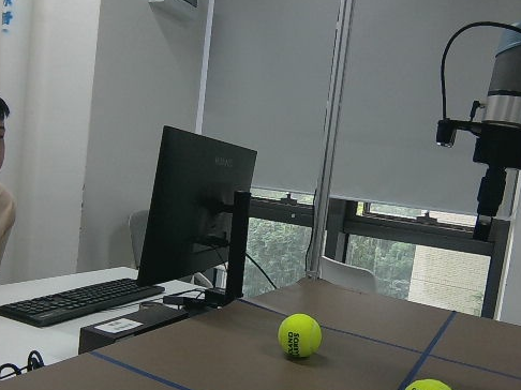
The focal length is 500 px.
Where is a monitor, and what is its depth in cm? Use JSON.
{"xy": [197, 221], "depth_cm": 112.3}
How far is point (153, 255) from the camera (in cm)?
98.0
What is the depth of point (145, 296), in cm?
135.8
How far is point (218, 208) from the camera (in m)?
1.21
